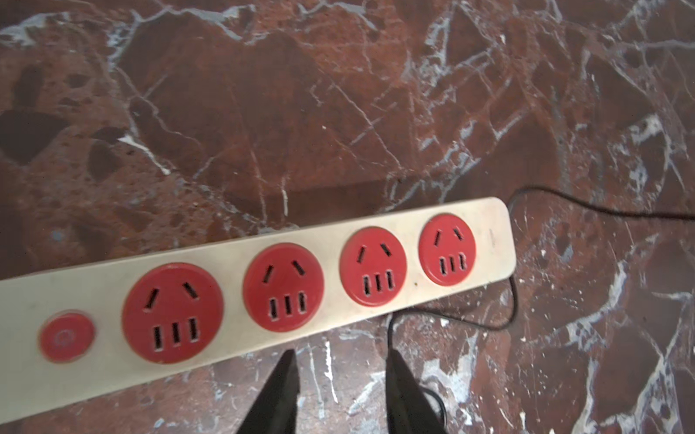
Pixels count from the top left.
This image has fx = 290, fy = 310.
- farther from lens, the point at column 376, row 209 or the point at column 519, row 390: The point at column 519, row 390
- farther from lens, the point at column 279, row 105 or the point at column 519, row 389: The point at column 519, row 389
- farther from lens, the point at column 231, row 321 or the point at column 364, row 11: The point at column 364, row 11
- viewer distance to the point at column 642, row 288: 10.5 inches
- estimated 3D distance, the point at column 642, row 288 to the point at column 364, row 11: 12.5 inches
